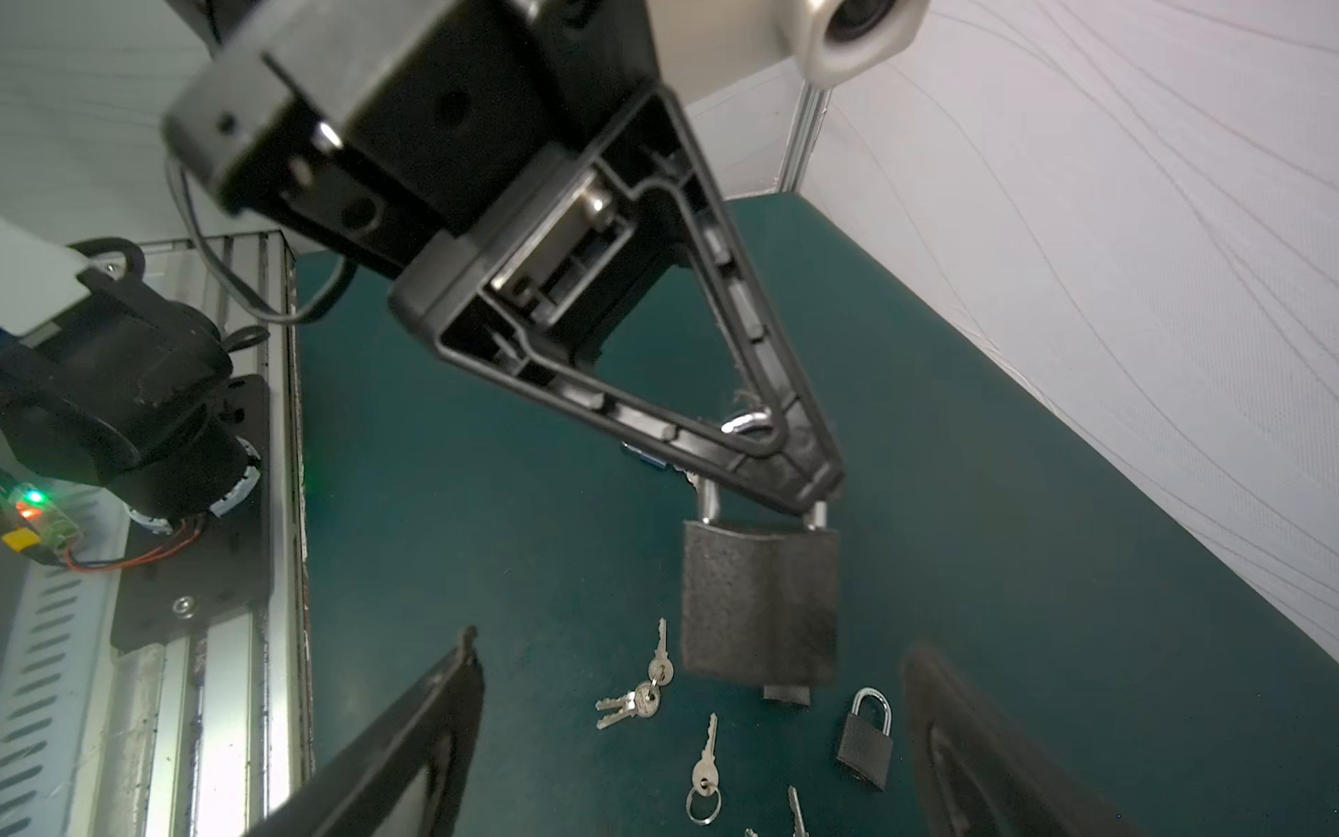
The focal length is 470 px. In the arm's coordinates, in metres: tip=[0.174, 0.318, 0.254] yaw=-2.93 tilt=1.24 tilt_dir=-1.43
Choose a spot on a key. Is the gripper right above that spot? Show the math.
Key: pixel (662, 669)
Going straight down, the gripper lands at: (689, 672)
Error right in the picture ≈ 0.024 m, after correcting for the viewing angle (in raw pixels, the point is left of the landing spot)
Error up in the picture ≈ 0.069 m
Picture right, in the arm's axes = (cos(yaw), sin(yaw)) = (cos(-2.93), sin(-2.93)) = (-0.978, -0.210)
Picture up, in the arm's axes = (-sin(yaw), cos(yaw)) = (0.210, -0.978)
Move = error right × picture right + error up × picture up = 0.024 × (-0.978, -0.210) + 0.069 × (0.210, -0.978) = (-0.009, -0.073) m
Target = tip + move = (0.174, 0.318) + (-0.009, -0.073) = (0.165, 0.245) m
Length of the move = √((-0.009)² + (-0.073)²) = 0.074 m
Lined up (within 0.02 m)? 0.074 ≥ 0.02, so no
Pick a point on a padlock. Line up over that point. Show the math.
Padlock: pixel (867, 745)
Going straight down, the gripper lands at: (689, 672)
Error right in the picture ≈ 0.153 m
Error up in the picture ≈ 0.030 m, after correcting for the viewing angle (in raw pixels, the point is below the landing spot)
Picture right, in the arm's axes = (cos(yaw), sin(yaw)) = (cos(-2.93), sin(-2.93)) = (-0.978, -0.210)
Picture up, in the arm's axes = (-sin(yaw), cos(yaw)) = (0.210, -0.978)
Move = error right × picture right + error up × picture up = 0.153 × (-0.978, -0.210) + 0.030 × (0.210, -0.978) = (-0.143, -0.061) m
Target = tip + move = (0.174, 0.318) + (-0.143, -0.061) = (0.031, 0.257) m
Length of the move = √((-0.143)² + (-0.061)²) = 0.155 m
Lined up before moving (within 0.02 m)? 0.155 ≥ 0.02, so no
